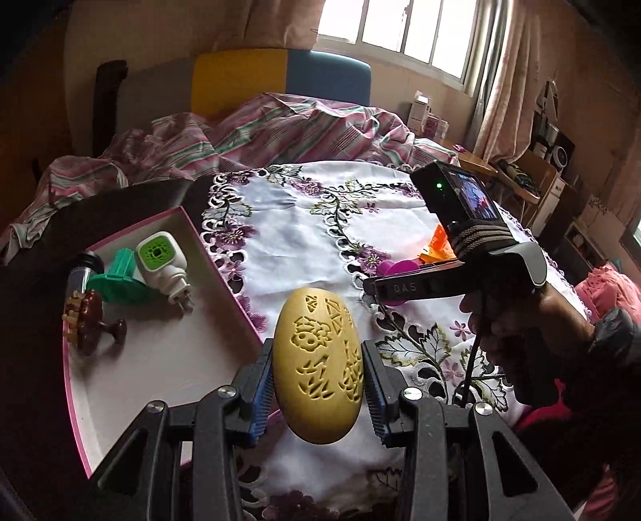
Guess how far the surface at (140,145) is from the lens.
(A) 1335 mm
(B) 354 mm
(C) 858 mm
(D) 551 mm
(D)
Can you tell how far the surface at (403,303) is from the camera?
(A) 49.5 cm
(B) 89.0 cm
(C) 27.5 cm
(C)
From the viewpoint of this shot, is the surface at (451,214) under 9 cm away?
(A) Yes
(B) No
(B)
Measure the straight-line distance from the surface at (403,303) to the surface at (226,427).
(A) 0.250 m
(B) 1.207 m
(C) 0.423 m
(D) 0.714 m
(A)
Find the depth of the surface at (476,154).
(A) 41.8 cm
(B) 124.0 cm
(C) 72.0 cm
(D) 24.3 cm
(B)
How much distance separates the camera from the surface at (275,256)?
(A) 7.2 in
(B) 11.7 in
(B)
